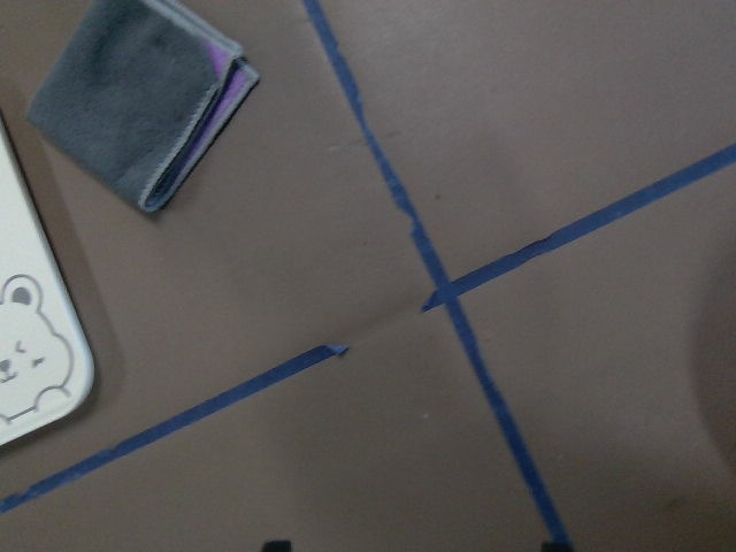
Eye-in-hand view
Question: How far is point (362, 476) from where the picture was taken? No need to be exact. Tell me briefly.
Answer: About 350 mm.

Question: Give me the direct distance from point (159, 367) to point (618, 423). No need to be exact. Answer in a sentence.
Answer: That's roughly 305 mm.

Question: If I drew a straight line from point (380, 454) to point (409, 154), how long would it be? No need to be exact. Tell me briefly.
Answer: Estimated: 197 mm.

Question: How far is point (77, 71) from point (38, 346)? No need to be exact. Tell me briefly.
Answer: ~200 mm

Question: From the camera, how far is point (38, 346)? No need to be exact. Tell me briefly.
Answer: About 389 mm.

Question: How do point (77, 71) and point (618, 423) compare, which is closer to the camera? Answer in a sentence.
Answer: That's point (618, 423).

